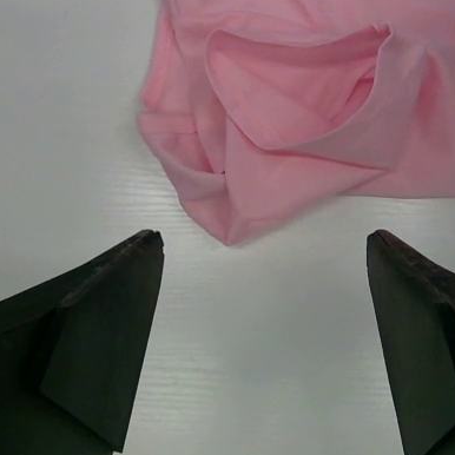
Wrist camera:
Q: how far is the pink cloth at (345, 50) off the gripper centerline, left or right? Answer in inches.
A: 1.9 in to the right
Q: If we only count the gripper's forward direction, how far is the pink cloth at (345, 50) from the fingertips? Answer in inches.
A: about 6.8 in
